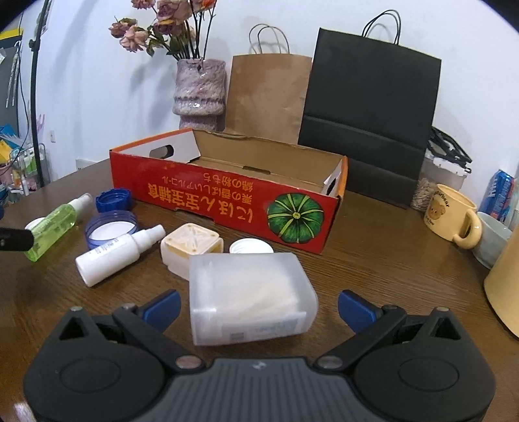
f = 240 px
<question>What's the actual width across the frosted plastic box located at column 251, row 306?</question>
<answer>Just about 8.2 cm.</answer>
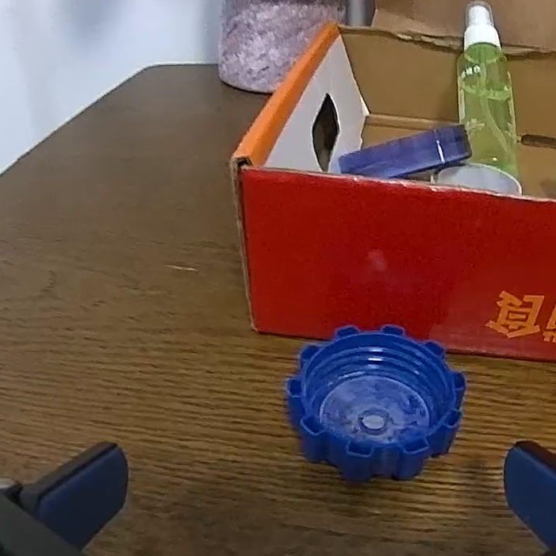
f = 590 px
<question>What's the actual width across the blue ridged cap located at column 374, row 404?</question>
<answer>Just about 5.3 cm.</answer>
